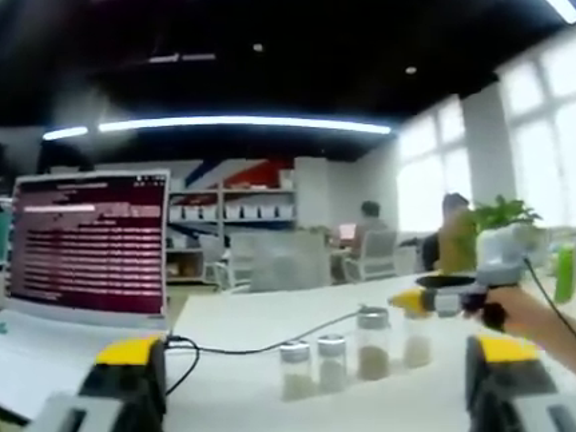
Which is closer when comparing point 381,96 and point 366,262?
point 366,262

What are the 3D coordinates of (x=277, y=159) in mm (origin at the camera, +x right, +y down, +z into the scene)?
(-212, -1064, 5263)

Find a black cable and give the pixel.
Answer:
(243,352)

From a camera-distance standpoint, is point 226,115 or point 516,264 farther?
point 226,115

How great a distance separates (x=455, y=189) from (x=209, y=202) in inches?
158.72

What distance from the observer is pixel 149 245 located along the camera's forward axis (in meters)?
0.38

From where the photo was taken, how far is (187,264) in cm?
478.6

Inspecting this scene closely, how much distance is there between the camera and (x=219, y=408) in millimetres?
338

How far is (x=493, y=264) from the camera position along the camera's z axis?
0.27 metres

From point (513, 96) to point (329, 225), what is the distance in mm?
3776

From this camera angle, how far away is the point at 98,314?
13.11 inches

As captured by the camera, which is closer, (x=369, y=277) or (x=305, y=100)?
(x=369, y=277)

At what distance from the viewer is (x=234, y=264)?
2.49 meters

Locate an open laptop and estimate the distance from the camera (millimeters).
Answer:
(83, 252), 354 millimeters

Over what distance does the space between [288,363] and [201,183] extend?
5.11 meters

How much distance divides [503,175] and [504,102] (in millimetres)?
805

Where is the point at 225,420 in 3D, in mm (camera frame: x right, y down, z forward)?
(-96, 283, 309)

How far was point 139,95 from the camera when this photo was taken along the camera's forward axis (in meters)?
3.06

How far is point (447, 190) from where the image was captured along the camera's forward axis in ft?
10.37
